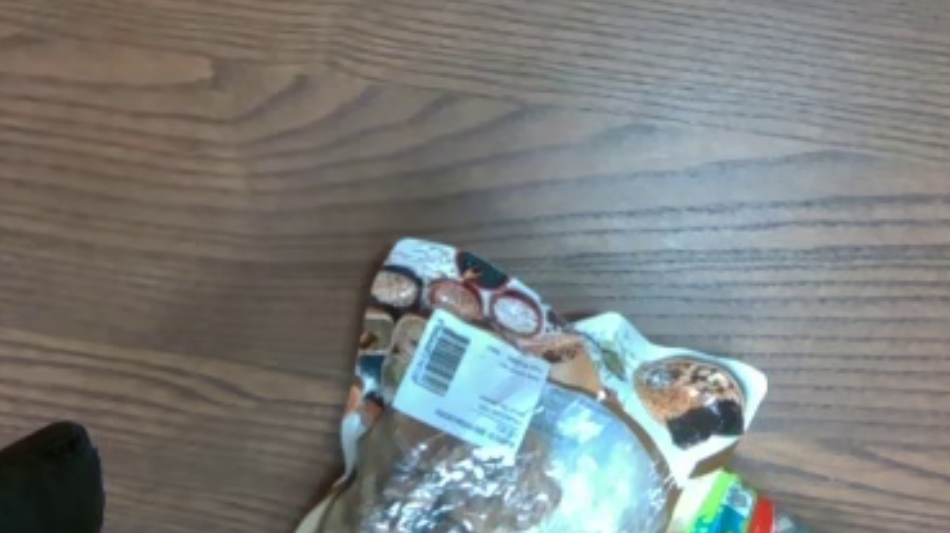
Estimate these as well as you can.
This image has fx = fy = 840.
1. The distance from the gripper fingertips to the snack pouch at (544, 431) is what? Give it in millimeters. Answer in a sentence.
Distance from the claw tips to the snack pouch at (544, 431) is estimated at 216 mm.
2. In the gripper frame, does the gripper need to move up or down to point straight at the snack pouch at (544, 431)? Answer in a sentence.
To aim directly at the snack pouch at (544, 431), the end effector must shift, in its own frame, down.
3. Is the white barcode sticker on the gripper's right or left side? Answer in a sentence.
Horizontally, the white barcode sticker is offset from the gripper to the left.
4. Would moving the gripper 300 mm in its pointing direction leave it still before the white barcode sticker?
nope
